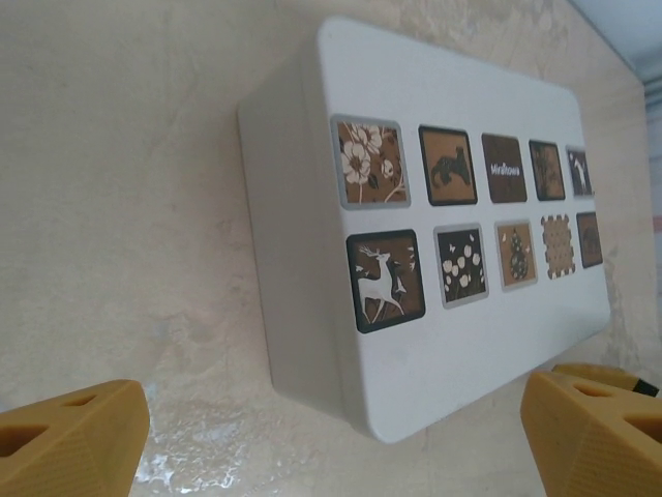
deeper of the spot at pixel <153, 210> and the spot at pixel <44, 265> ... spot at pixel <153, 210>
estimated depth of the spot at pixel <627, 272> (cm) ... 55.1
the spot at pixel <562, 431> distance to camera (cm) ... 7.9
